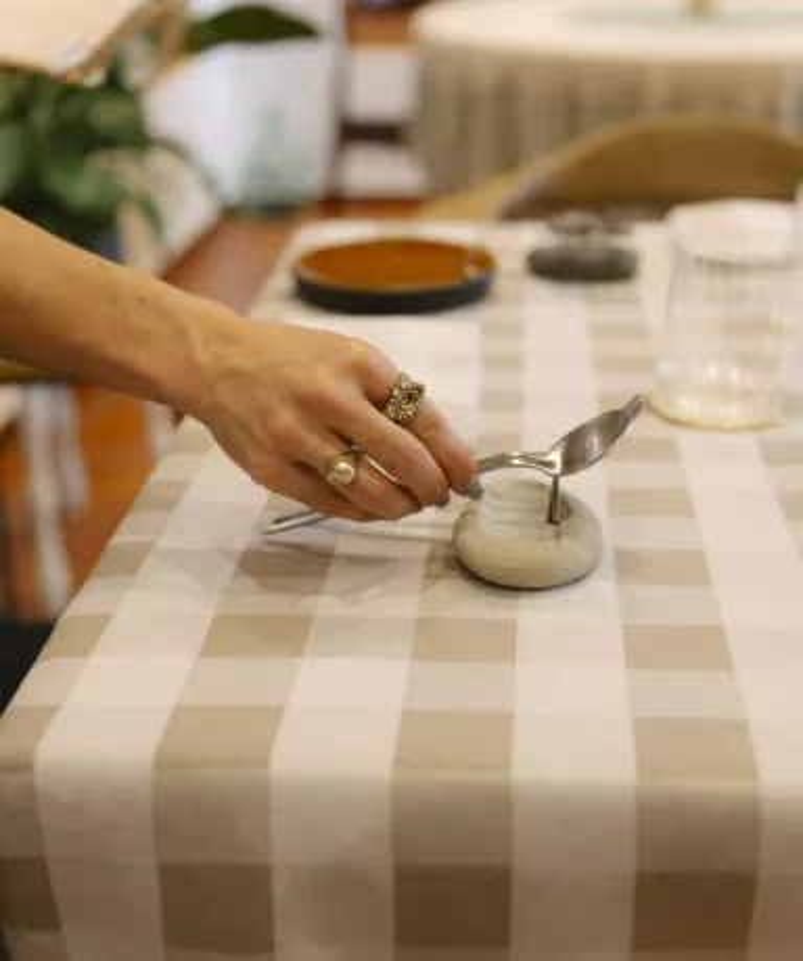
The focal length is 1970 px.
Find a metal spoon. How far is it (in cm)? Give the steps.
Position in the image: (548, 462)
Edge pixels: (264, 533), (640, 412)
Size in the image = sqrt((640 - 264)^2 + (533 - 412)^2) = 395 px
Real size ≈ 18.5 cm
Distance = focal length * real size / size in the image = 1970 * 18.5 / 395 = 92.3 cm
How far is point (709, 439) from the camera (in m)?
1.015
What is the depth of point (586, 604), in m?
0.847
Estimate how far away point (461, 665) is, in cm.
80.6
